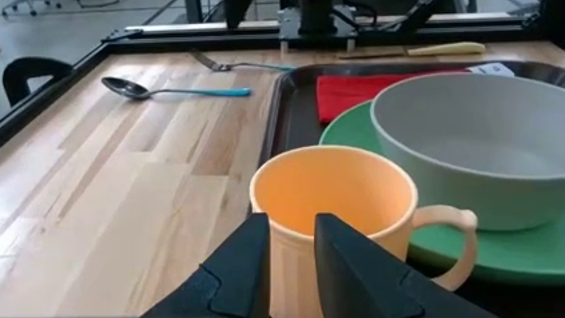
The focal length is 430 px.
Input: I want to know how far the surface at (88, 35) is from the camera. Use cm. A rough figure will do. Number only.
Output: 402
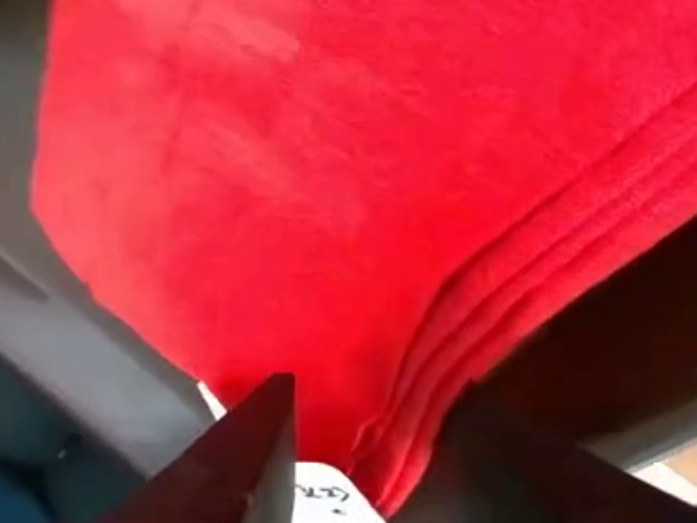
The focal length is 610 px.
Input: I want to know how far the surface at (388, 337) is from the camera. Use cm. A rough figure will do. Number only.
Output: 11
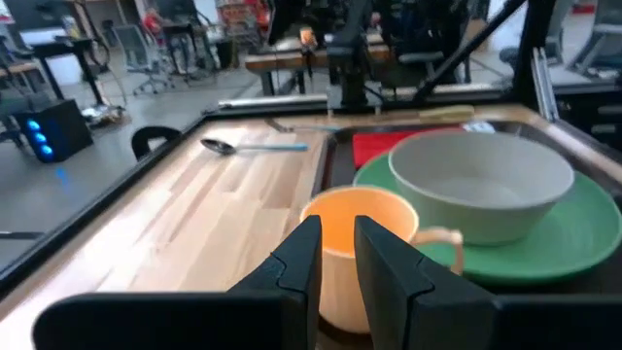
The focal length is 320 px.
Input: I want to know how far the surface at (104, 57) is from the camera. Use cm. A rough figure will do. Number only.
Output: 482
